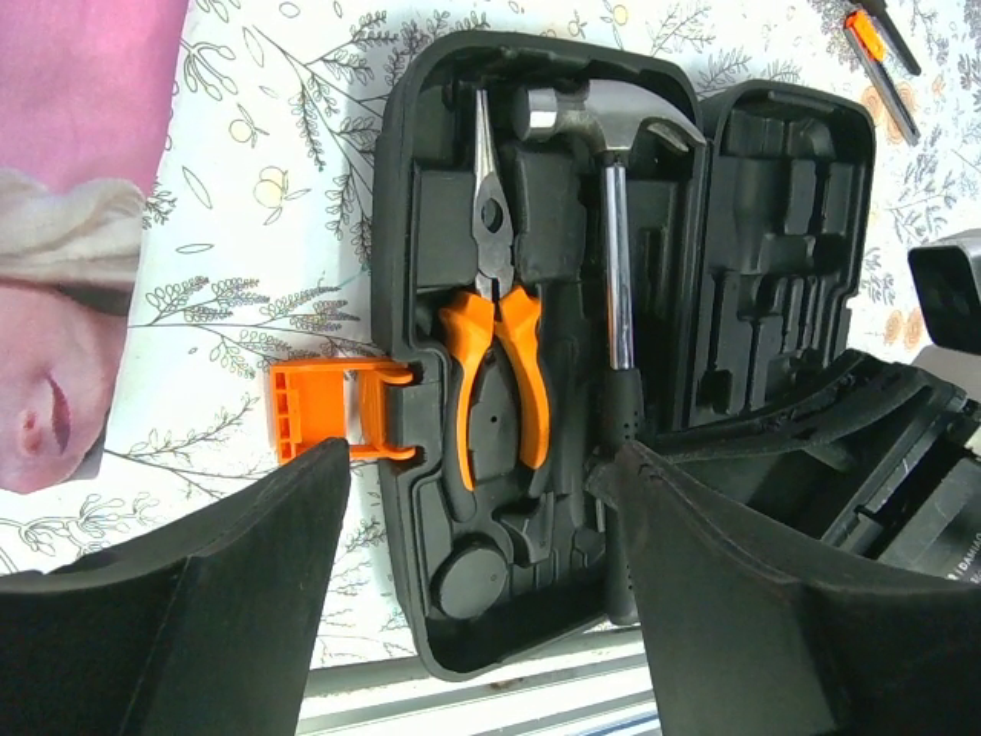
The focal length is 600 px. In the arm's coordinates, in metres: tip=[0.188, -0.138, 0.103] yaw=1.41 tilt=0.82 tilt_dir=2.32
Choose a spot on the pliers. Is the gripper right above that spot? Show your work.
Pliers: pixel (498, 310)
Spot straight below the gripper: (366, 383)
Error right in the picture ~ 0.054 m
Error up in the picture ~ 0.021 m
Picture right, in the arm's axes = (cos(yaw), sin(yaw)) = (cos(1.41), sin(1.41)) = (0.160, 0.987)
Picture up, in the arm's axes = (-sin(yaw), cos(yaw)) = (-0.987, 0.160)
Move = error right * picture right + error up * picture up = 0.054 * (0.160, 0.987) + 0.021 * (-0.987, 0.160) = (-0.012, 0.057) m
Target = tip + move = (0.188, -0.138) + (-0.012, 0.057) = (0.176, -0.081) m
Length of the move = sqrt((-0.012)**2 + 0.057**2) = 0.058 m
Lined up (within 0.02 m)? 0.058 >= 0.02, so no
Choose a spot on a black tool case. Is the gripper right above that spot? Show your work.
Black tool case: pixel (747, 223)
Spot straight below the gripper: (366, 383)
Error right in the picture ~ 0.216 m
Error up in the picture ~ 0.054 m
Picture right, in the arm's axes = (cos(yaw), sin(yaw)) = (cos(1.41), sin(1.41)) = (0.160, 0.987)
Picture up, in the arm's axes = (-sin(yaw), cos(yaw)) = (-0.987, 0.160)
Move = error right * picture right + error up * picture up = 0.216 * (0.160, 0.987) + 0.054 * (-0.987, 0.160) = (-0.019, 0.222) m
Target = tip + move = (0.188, -0.138) + (-0.019, 0.222) = (0.169, 0.084) m
Length of the move = sqrt((-0.019)**2 + 0.222**2) = 0.223 m
Lined up (within 0.02 m)? 0.223 >= 0.02, so no
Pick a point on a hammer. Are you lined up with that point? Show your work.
Hammer: pixel (607, 111)
Spot straight below the gripper: (366, 383)
Error right in the picture ~ 0.092 m
Error up in the picture ~ 0.095 m
Picture right, in the arm's axes = (cos(yaw), sin(yaw)) = (cos(1.41), sin(1.41)) = (0.160, 0.987)
Picture up, in the arm's axes = (-sin(yaw), cos(yaw)) = (-0.987, 0.160)
Move = error right * picture right + error up * picture up = 0.092 * (0.160, 0.987) + 0.095 * (-0.987, 0.160) = (-0.079, 0.106) m
Target = tip + move = (0.188, -0.138) + (-0.079, 0.106) = (0.109, -0.032) m
Length of the move = sqrt((-0.079)**2 + 0.106**2) = 0.132 m
Lined up (within 0.02 m)? 0.132 >= 0.02, so no
